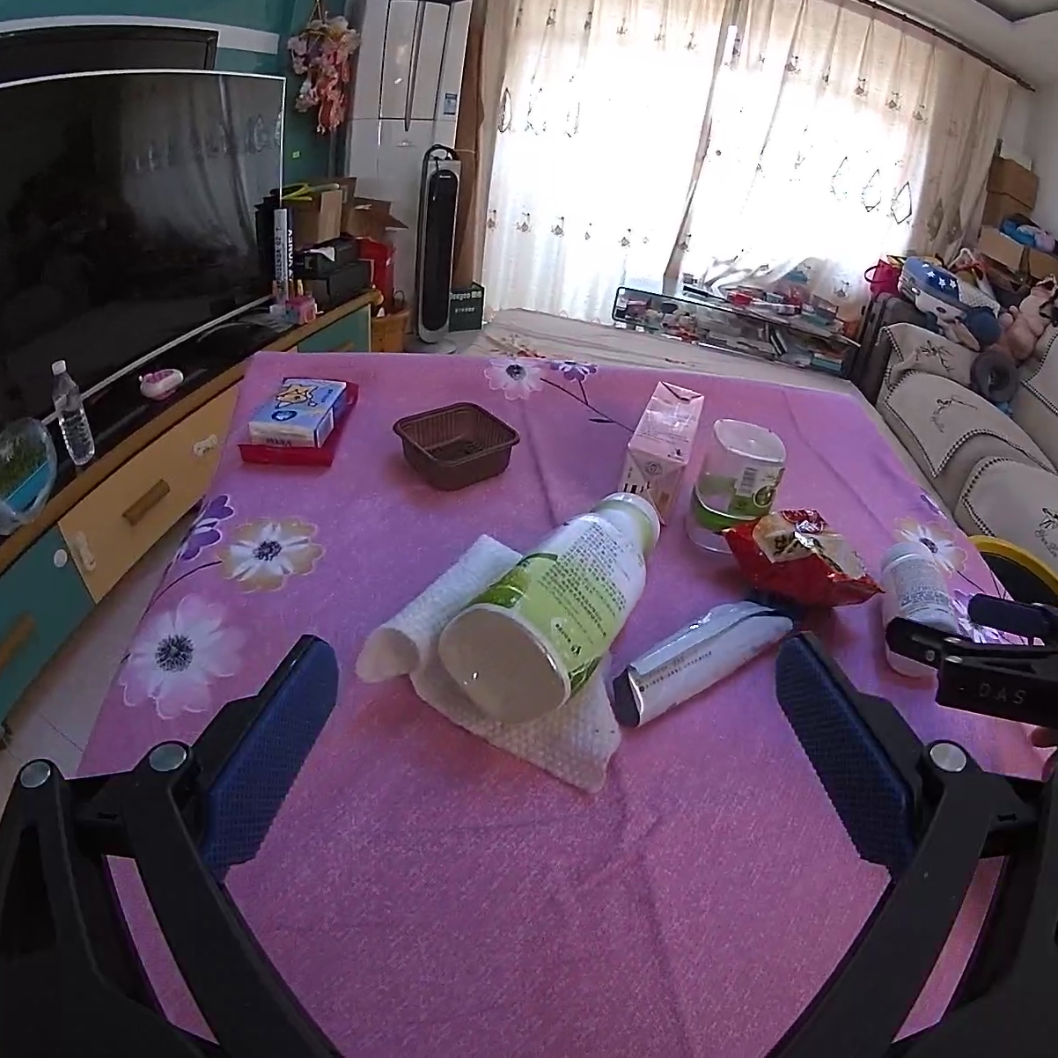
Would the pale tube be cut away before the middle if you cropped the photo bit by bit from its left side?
no

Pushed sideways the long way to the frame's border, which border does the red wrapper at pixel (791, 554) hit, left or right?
left

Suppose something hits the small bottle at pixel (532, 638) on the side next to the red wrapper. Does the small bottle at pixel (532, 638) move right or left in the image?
left

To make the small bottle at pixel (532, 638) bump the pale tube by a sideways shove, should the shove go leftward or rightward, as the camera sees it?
rightward

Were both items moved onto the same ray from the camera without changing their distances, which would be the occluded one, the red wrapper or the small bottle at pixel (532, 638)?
the red wrapper

